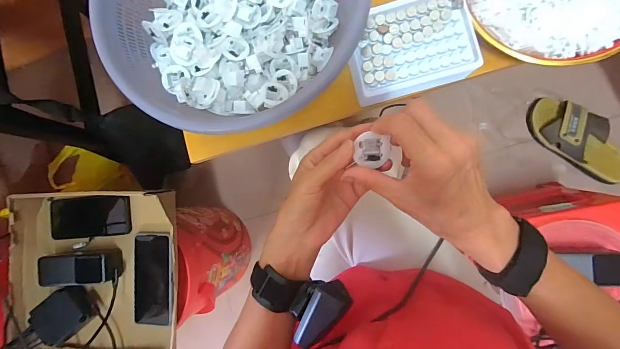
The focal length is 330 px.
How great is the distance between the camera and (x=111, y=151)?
782 millimetres

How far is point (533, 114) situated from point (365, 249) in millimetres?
683

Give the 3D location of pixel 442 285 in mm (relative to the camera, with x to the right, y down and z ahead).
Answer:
(155, 129, 380)

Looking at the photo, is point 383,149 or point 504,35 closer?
point 383,149

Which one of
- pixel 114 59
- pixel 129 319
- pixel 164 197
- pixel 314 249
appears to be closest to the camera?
pixel 314 249

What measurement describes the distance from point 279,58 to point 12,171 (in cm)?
102.1

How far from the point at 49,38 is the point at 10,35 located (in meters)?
0.151

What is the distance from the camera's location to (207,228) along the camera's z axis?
74.3 centimetres

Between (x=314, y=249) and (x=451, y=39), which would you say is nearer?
(x=314, y=249)

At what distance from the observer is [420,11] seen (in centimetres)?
36.2

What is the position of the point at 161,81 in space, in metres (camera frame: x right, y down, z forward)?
(-0.173, -0.108, 0.380)

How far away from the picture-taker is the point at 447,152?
0.233 meters

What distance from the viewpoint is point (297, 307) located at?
318mm

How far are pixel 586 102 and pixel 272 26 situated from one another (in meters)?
0.856

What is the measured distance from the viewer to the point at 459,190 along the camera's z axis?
0.243 m

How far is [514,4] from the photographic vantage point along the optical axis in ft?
1.211

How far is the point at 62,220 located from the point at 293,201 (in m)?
0.670

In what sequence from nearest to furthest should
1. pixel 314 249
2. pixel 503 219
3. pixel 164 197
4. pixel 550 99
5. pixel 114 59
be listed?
pixel 503 219 → pixel 314 249 → pixel 114 59 → pixel 164 197 → pixel 550 99

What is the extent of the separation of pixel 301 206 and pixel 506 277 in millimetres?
179

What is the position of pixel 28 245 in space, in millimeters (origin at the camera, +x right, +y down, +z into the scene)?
(-518, 130, 601)

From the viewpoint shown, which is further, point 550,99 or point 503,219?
point 550,99

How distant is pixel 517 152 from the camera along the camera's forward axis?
2.817 ft

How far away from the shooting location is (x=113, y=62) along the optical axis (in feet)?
1.138
